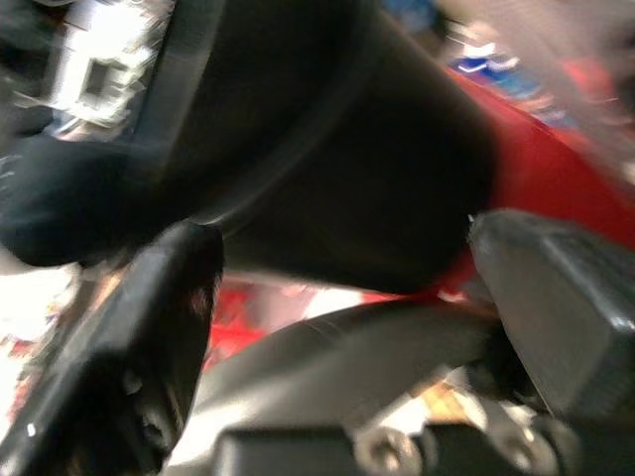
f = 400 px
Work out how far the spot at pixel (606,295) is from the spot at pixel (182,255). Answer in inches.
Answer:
3 in
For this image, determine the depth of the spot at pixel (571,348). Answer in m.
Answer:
0.07 m
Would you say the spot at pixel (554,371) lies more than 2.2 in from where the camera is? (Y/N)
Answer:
Y
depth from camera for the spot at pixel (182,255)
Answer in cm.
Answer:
8 cm
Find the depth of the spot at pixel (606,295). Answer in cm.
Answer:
6 cm
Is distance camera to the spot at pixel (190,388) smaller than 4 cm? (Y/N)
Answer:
N
